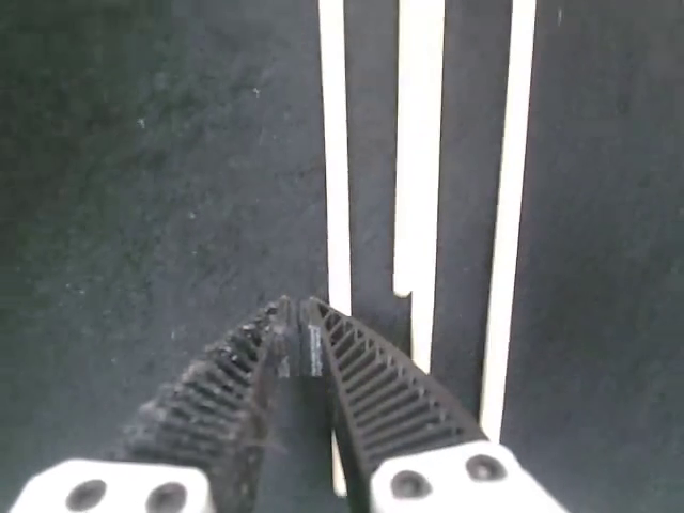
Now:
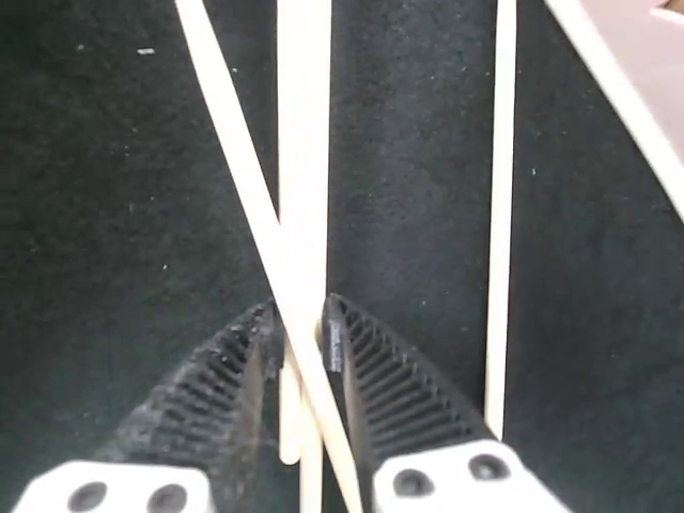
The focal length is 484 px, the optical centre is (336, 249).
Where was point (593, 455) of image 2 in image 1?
[605, 340]
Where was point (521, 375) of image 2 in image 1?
[532, 254]
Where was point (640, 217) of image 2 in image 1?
[672, 82]
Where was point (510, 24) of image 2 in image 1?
out of view
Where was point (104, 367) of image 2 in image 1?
[85, 236]
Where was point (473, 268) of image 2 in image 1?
[485, 136]
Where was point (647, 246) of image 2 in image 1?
[677, 115]
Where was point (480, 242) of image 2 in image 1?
[494, 106]
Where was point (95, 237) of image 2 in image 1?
[66, 93]
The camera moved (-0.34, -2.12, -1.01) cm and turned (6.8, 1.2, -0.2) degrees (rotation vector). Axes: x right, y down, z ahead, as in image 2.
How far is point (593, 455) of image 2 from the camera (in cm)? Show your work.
Match in image 1: (605, 340)
Lens distortion: small
Corrected for the turn = (605, 340) rotated by (-6.8, -1.2, 0.2) degrees = (599, 401)
Parallax in y = 401 - 455 = -54 px
Pixels from centre = 401 - 249 = 152 px
Depth = (focal length · move down - pixels from centre · move ahead) / parallax = (484 · (-2.12) - 152 · (-1.01)) / (-54) = (-1026.08 - (-153.52)) / (-54) = -872.56 / (-54) = 16.2 cm
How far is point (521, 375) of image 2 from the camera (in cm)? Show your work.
Match in image 1: (532, 254)
Lens distortion: small
Corrected for the turn = (532, 254) rotated by (-6.8, -1.2, 0.2) degrees = (522, 312)
Parallax in y = 312 - 375 = -63 px
Pixels from centre = 312 - 249 = 63 px
Depth = (focal length · move down - pixels from centre · move ahead) / parallax = (484 · (-2.12) - 63 · (-1.01)) / (-63) = (-1026.08 - (-63.63)) / (-63) = -962.45 / (-63) = 15.3 cm
